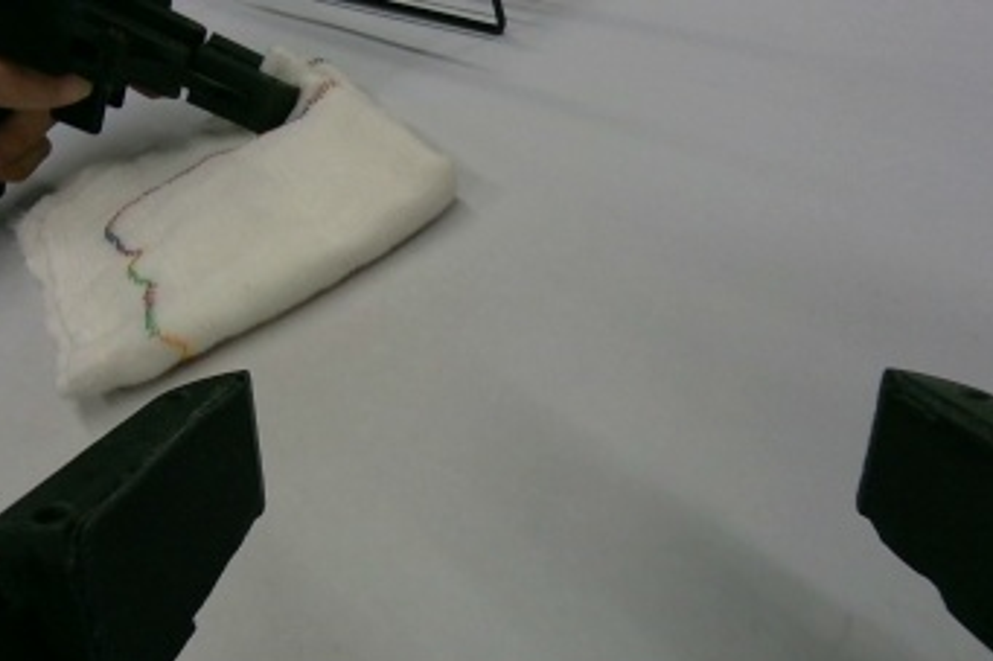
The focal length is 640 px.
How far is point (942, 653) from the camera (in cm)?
11.7
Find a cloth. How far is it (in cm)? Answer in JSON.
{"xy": [193, 237], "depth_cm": 22.0}
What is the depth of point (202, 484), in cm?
7.7
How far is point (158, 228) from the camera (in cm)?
22.9
